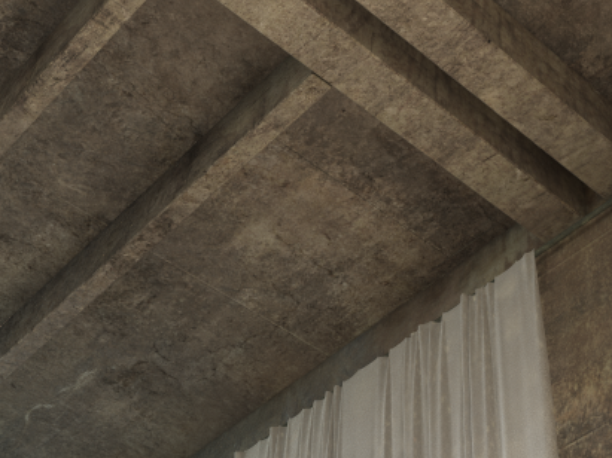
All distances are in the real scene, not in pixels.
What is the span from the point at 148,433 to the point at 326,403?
9.01ft

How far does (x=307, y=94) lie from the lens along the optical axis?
1012 cm

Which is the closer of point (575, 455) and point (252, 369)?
point (575, 455)

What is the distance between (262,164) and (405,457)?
276 cm

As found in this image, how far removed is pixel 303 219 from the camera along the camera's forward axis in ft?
38.7

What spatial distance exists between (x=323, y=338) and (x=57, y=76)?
13.0ft

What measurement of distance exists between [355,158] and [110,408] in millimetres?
4378

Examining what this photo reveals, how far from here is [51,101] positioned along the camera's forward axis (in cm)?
1038

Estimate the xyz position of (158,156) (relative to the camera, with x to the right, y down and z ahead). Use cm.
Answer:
(-122, -58, 1140)

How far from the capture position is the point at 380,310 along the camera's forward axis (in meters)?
12.5

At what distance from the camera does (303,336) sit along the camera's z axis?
42.3ft

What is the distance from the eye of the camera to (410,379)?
11.3 meters

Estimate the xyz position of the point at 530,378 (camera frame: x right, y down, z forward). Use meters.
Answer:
(1.74, 1.14, 10.01)

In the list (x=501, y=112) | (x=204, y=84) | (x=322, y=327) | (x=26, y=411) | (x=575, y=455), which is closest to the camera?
(x=575, y=455)

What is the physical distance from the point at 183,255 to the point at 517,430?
151 inches

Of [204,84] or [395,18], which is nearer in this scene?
[395,18]

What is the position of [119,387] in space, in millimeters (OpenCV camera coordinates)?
(-1902, 1631, 13639)

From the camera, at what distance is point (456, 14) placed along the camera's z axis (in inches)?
375

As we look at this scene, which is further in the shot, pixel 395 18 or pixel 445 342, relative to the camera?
pixel 445 342

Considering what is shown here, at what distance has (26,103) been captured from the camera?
10404 mm

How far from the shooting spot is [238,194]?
11631 millimetres

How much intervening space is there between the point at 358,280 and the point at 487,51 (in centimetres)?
323

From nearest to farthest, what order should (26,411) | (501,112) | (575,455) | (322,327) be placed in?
(575,455)
(501,112)
(322,327)
(26,411)
